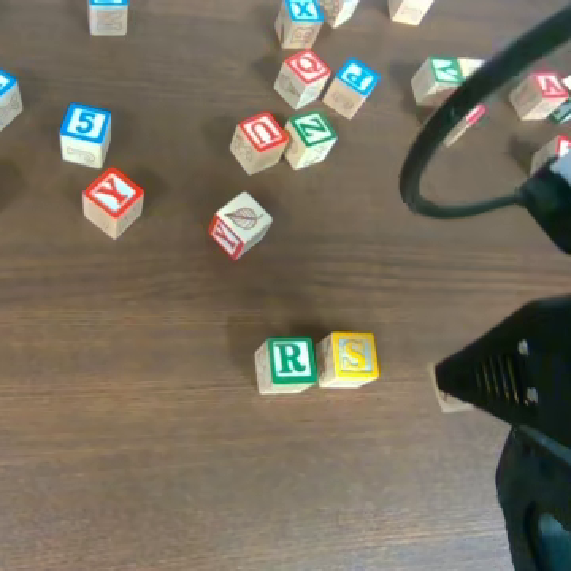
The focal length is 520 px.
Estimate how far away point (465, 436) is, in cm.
35.9
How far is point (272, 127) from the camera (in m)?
0.392
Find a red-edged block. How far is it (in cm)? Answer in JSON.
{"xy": [111, 197], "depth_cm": 34.5}
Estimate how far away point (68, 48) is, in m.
0.425
